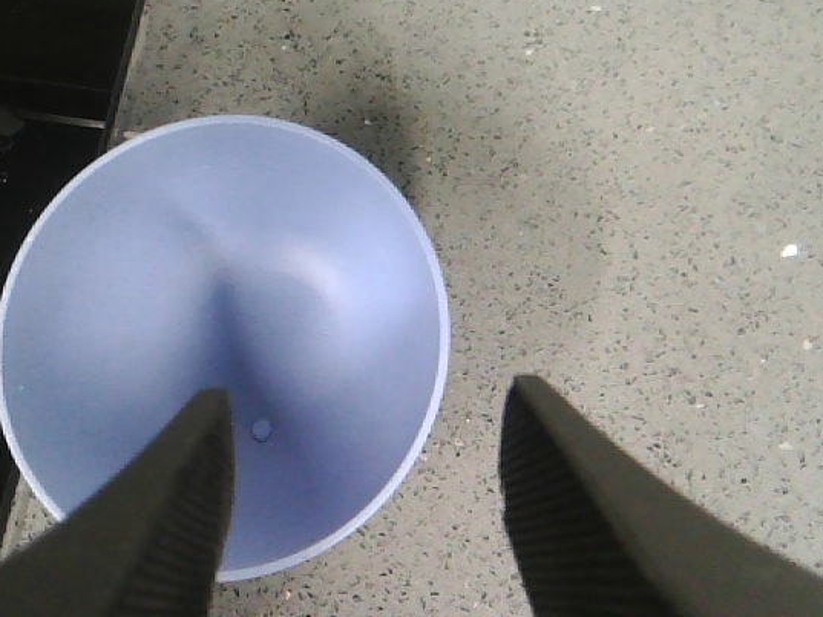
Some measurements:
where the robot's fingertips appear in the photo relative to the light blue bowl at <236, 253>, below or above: Below.
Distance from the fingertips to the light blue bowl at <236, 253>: 20.0 centimeters.
